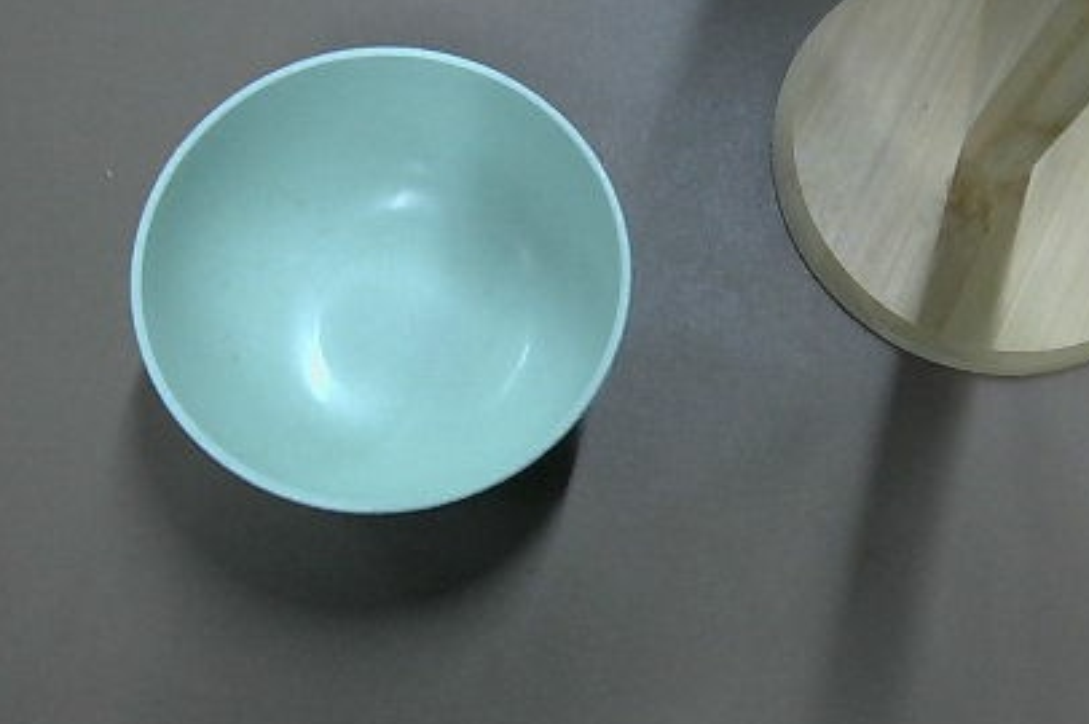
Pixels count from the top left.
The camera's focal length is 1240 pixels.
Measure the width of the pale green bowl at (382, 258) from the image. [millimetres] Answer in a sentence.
I'd say 133 millimeters.
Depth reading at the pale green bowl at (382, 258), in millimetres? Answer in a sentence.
It's roughly 387 millimeters from the lens.
